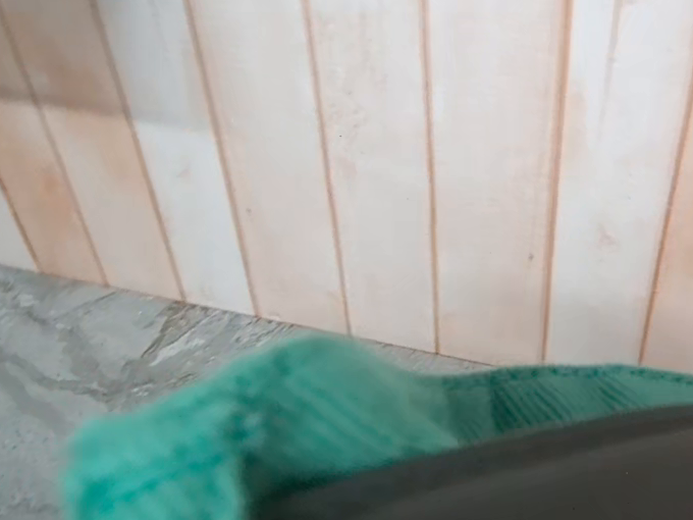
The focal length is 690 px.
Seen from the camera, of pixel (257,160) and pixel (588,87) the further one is pixel (257,160).
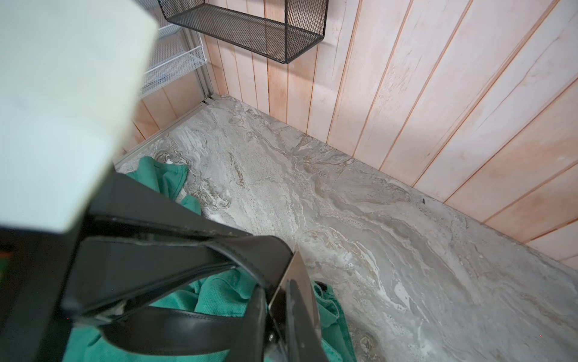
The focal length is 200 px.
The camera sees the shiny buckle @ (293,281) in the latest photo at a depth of 9.0 cm.
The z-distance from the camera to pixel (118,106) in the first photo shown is 50.5 cm.
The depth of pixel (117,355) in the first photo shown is 54.9 cm.
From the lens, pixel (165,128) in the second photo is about 63.6 cm away.
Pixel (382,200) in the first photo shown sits 46.2 cm from the camera.
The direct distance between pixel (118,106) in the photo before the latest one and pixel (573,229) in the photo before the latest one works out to 31.1 cm.
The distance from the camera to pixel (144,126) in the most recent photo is 60.6 cm.
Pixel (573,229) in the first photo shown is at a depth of 40.1 cm.
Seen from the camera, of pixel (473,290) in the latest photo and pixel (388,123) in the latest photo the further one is pixel (388,123) in the latest photo.
